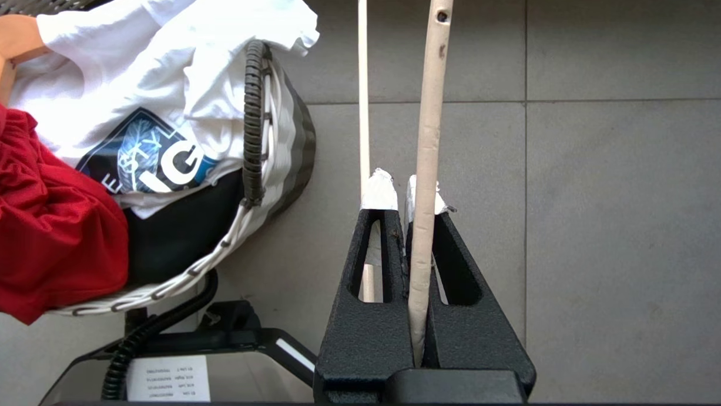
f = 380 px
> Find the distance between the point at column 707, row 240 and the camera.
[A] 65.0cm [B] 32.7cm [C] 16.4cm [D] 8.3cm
A
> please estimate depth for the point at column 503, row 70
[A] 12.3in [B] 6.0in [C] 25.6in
C
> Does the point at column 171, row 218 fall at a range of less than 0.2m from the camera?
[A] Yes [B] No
B
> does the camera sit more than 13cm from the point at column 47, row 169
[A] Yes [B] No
A
